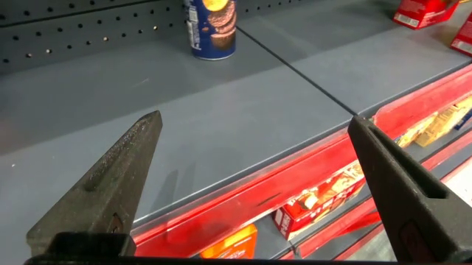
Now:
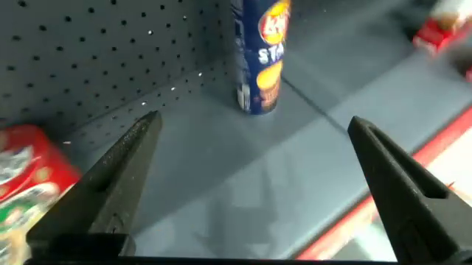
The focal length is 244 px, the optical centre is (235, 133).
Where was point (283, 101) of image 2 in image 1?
[242, 49]
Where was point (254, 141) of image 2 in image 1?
[197, 79]
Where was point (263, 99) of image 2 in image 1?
[212, 34]
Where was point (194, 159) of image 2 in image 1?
[122, 88]
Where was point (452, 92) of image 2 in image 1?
[434, 58]
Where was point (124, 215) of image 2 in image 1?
on the gripper
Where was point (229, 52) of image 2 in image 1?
out of view
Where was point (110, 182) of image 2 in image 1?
on the gripper
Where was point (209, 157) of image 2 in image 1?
[139, 87]
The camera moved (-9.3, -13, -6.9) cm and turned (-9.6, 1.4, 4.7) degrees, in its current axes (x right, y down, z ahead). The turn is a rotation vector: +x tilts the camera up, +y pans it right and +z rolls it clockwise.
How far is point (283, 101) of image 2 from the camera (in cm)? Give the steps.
In image 1: (242, 49)
Lens distortion: small
Corrected for the turn = (242, 49) rotated by (9.6, -1.4, -4.7) degrees = (227, 0)
Disparity in y = 0 - 101 = -101 px
Pixels from centre = 0 - 133 = -133 px
Depth = (focal length * move down - pixels from centre * move ahead) / disparity = (244 * (-13) - (-133) * (-6.9)) / (-101) = (-3172 - 917.7) / (-101) = -4089.7 / (-101) = 40.5 cm
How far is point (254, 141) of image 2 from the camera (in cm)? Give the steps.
In image 1: (197, 79)
Lens distortion: small
Corrected for the turn = (197, 79) rotated by (9.6, -1.4, -4.7) degrees = (182, 38)
Disparity in y = 38 - 141 = -103 px
Pixels from centre = 38 - 133 = -95 px
Depth = (focal length * move down - pixels from centre * move ahead) / disparity = (244 * (-13) - (-95) * (-6.9)) / (-103) = (-3172 - 655.5) / (-103) = -3827.5 / (-103) = 37.2 cm
